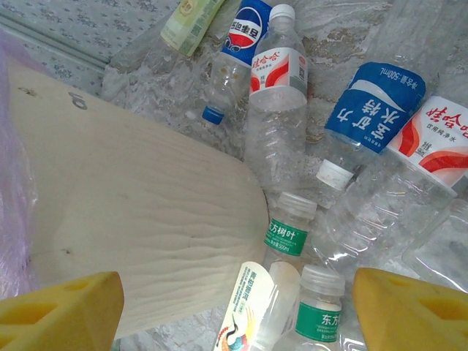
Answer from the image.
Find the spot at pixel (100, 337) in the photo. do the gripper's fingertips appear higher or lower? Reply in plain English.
The gripper's fingertips are higher in the photo.
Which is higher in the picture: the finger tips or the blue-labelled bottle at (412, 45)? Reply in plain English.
The blue-labelled bottle at (412, 45) is higher in the picture.
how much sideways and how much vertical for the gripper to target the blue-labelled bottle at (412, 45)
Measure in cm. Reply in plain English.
Adjust 17.3 centimeters to the right and 6.9 centimeters up.
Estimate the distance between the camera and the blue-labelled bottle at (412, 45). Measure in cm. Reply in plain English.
The depth is 27.6 centimeters.
